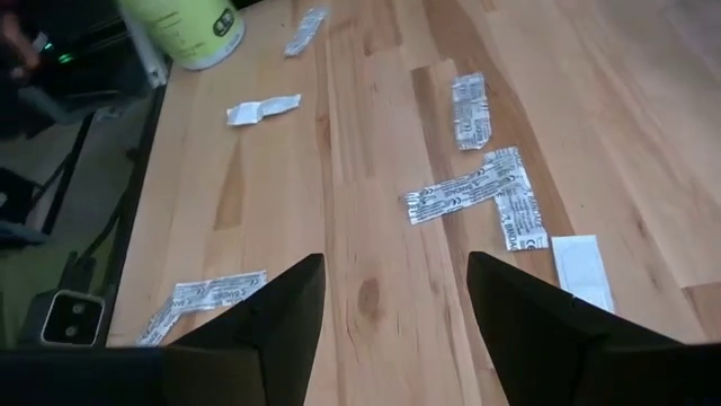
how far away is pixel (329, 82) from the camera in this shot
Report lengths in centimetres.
39.7
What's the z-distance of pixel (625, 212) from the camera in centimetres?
25.2
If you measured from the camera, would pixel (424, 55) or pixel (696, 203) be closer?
pixel (696, 203)
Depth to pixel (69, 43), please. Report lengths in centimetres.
58.6
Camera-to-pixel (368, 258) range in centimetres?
29.2
